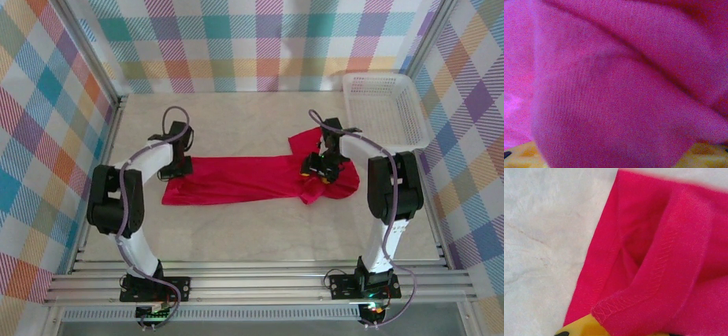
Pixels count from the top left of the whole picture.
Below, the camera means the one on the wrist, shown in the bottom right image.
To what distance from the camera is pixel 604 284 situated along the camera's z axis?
5.11 inches

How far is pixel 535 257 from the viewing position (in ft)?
0.456

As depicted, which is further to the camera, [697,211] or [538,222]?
[538,222]

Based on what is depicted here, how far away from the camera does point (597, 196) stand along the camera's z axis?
123 mm

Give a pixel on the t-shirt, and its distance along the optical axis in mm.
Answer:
(670, 258), 74 mm

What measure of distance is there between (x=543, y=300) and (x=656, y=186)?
0.451 feet

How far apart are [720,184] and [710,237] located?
40 millimetres

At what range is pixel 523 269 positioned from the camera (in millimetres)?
142

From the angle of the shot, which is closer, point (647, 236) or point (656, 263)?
point (656, 263)

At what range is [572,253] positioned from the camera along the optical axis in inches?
5.25

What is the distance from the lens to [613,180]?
0.120 meters

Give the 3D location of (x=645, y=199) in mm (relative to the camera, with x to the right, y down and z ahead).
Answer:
(21, -38, 113)

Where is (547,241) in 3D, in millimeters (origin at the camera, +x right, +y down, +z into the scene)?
(-59, -9, 135)

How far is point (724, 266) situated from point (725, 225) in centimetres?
2.7

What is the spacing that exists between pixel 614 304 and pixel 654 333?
0.065 feet

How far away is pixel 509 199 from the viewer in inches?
5.27

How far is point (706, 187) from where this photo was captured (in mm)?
111

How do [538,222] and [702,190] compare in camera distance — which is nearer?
[702,190]
